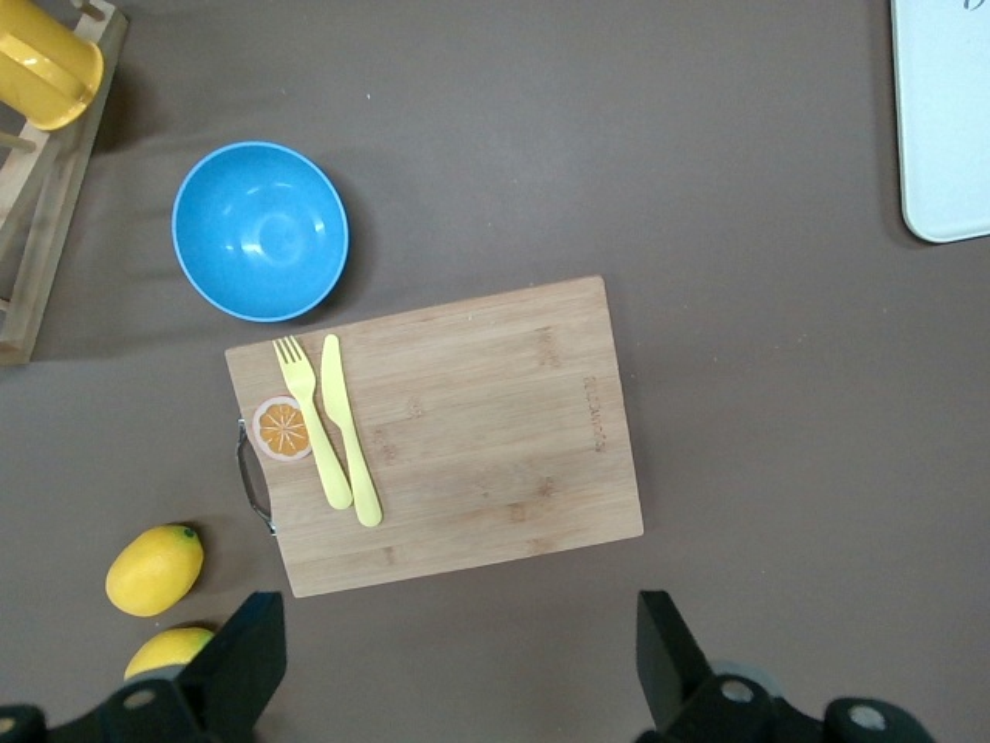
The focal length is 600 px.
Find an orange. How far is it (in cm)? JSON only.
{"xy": [280, 434], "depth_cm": 52.1}
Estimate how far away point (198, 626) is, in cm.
56.7
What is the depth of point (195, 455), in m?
0.539
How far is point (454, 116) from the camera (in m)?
0.491
